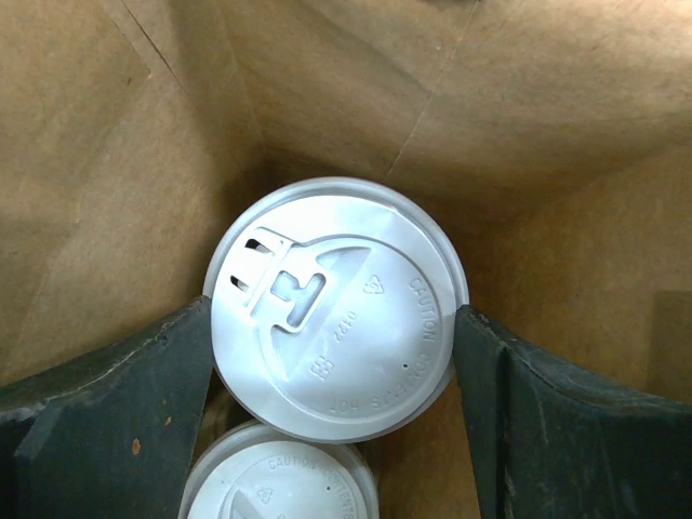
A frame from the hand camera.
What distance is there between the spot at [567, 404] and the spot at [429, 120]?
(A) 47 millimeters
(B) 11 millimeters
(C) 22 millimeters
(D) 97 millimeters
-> D
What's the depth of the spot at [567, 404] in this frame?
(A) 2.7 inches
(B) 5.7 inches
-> A
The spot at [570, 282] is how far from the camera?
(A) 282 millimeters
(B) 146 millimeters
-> B
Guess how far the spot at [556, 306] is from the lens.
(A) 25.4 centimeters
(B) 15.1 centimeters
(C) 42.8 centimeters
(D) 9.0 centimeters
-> B
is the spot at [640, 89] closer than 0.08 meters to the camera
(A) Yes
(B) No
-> B
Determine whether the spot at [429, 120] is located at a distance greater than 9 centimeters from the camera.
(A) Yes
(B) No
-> A
